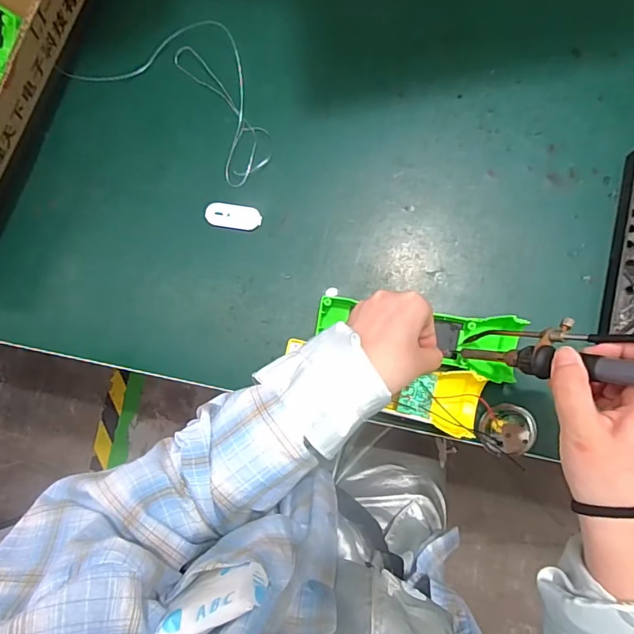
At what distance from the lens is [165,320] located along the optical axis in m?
0.44

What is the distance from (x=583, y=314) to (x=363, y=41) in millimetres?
301

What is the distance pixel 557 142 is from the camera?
17.22 inches

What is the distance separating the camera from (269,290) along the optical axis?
16.79 inches

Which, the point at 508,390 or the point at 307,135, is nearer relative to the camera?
the point at 508,390

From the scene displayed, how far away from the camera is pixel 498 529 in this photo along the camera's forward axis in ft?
3.37

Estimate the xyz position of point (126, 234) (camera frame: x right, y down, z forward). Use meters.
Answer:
(-0.177, -0.072, 0.435)

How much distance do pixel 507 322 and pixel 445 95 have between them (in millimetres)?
205

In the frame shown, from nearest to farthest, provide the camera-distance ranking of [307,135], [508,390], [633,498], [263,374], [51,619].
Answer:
[51,619], [633,498], [263,374], [508,390], [307,135]

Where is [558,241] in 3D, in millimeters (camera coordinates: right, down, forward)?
(199, -58, 427)

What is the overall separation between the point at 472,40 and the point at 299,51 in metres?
0.15

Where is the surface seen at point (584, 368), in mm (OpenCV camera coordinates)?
(156, 34, 294)

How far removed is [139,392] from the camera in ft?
3.71

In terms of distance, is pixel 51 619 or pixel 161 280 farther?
pixel 161 280

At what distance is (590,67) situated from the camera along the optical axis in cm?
44.8

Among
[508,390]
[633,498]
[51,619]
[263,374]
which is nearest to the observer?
[51,619]

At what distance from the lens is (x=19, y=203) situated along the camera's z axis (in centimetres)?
44.7

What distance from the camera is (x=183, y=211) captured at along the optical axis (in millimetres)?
438

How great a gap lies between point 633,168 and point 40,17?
0.49 meters

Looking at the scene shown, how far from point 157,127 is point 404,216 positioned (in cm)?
23.8

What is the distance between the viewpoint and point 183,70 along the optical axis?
17.99 inches

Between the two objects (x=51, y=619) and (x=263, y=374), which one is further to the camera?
(x=263, y=374)

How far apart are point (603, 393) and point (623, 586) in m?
0.12
